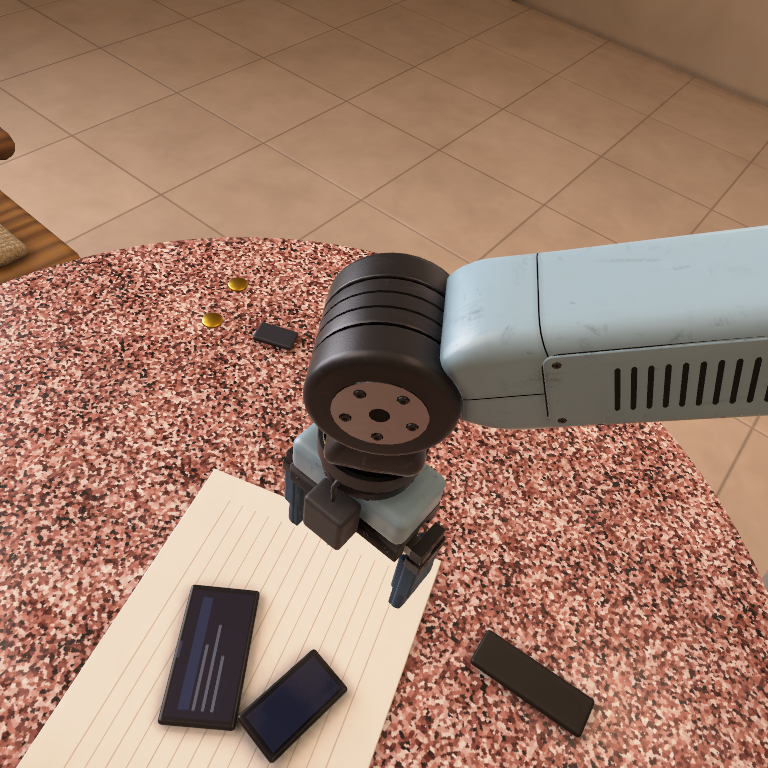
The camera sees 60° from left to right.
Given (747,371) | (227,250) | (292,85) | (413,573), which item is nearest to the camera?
(747,371)

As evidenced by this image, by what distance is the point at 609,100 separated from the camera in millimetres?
3176

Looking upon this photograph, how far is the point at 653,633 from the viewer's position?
0.762 meters

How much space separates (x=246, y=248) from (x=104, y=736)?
0.727 meters

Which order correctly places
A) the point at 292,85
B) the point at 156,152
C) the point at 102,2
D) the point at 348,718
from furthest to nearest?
the point at 102,2
the point at 292,85
the point at 156,152
the point at 348,718

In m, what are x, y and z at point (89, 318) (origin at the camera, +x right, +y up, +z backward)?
(-0.425, 0.095, -0.966)

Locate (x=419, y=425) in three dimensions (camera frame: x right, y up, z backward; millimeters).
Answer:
(18, -21, -332)

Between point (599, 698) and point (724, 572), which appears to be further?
point (724, 572)

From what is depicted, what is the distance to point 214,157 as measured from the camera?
2522mm

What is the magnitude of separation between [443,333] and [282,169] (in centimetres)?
237.2

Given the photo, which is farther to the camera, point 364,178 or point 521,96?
point 521,96

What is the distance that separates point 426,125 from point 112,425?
2.356 m

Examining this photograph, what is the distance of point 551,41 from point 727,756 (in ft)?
11.882

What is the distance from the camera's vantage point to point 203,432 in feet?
2.837

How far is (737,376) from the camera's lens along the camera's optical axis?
0.946 ft

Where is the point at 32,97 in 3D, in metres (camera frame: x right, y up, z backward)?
(-1.387, 1.130, -2.639)

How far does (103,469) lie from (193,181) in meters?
1.836

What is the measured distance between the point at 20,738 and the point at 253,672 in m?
0.218

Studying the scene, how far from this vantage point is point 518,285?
315 mm

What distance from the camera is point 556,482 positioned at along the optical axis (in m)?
0.877

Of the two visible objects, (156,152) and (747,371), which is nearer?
(747,371)

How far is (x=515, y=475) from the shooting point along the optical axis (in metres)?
0.877

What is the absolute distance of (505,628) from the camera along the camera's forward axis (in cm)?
74.6
